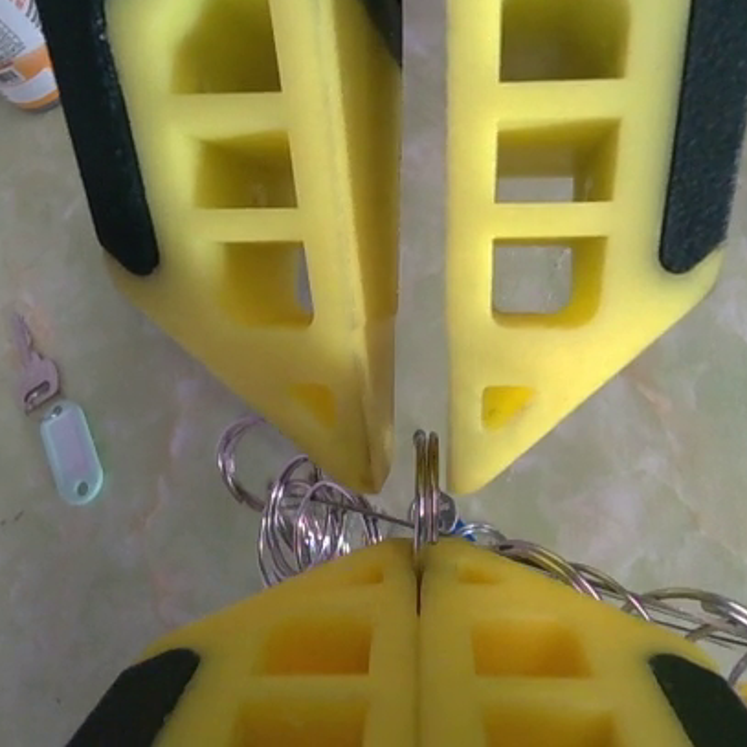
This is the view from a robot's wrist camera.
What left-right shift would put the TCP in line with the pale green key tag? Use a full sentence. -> Measured left/right from the fingertips, the pale green key tag sits 6.3 in to the left.
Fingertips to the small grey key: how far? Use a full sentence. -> Distance from the claw tips to the small grey key is estimated at 11.8 in.
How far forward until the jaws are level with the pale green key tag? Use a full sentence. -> Along where the gripper points, the separation between its tips and the pale green key tag is 7.2 in.
